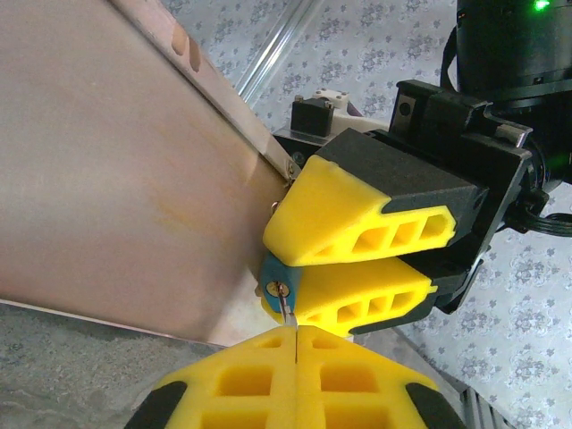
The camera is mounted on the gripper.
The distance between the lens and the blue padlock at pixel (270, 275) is 123 mm.
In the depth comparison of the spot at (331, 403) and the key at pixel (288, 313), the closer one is the spot at (331, 403).
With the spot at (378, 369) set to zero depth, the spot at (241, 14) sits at 576 mm.
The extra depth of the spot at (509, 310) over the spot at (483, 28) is 437 mm.
